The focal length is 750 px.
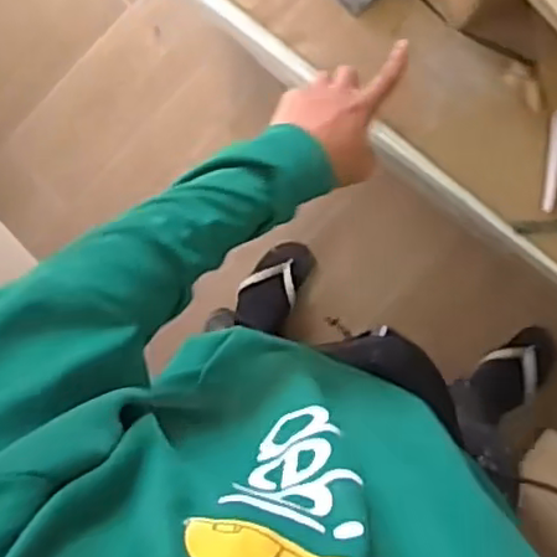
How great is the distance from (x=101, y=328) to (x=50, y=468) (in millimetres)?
187

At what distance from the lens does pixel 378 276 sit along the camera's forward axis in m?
1.56

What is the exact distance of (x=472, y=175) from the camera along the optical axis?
2.487 feet

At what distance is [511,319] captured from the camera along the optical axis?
4.942ft

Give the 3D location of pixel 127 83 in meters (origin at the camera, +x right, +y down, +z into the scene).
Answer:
(-0.318, -0.409, 1.521)

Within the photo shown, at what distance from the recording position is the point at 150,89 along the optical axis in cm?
153.4

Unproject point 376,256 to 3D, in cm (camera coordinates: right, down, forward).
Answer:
(19.4, -5.0, 155.3)

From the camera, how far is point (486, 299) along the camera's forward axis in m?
1.52

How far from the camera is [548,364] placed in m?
1.48

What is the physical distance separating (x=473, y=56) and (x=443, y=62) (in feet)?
0.09

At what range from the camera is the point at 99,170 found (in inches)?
58.30

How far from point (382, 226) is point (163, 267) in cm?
107.8

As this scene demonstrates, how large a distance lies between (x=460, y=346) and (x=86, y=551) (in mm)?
1374

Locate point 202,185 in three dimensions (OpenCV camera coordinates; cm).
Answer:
(-5.6, -6.9, 53.9)

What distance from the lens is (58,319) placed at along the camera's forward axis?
1.380ft

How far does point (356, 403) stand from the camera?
0.55 meters
